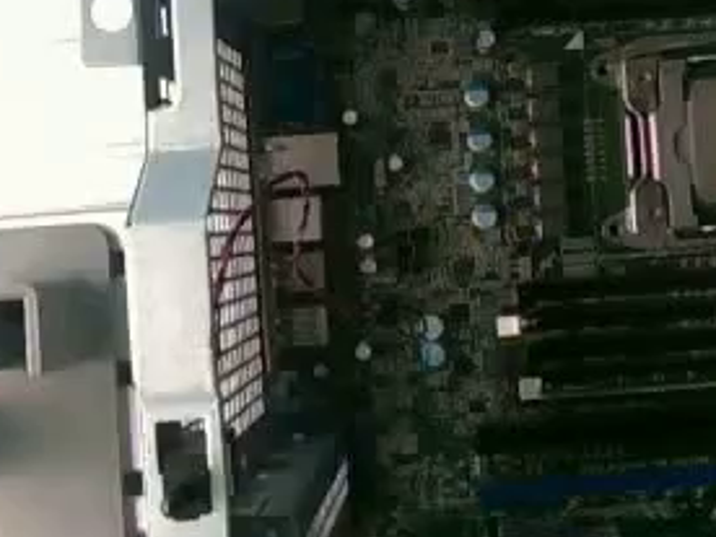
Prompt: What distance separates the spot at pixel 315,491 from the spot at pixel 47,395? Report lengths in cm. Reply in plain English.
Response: distance from the spot at pixel 315,491 to the spot at pixel 47,395 is roughly 14.1 centimetres

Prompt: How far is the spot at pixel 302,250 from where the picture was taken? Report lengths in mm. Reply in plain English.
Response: In this image, the depth of the spot at pixel 302,250 is roughly 344 millimetres.

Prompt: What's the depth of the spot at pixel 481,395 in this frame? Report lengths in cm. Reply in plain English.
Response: The spot at pixel 481,395 has a depth from the camera of 35.6 centimetres.

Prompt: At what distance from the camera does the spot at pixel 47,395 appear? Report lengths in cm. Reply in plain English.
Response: The spot at pixel 47,395 has a depth from the camera of 38.7 centimetres.

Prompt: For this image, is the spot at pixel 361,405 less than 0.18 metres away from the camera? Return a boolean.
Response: False

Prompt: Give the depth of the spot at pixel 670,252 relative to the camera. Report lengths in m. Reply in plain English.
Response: The spot at pixel 670,252 is at a depth of 0.344 metres.

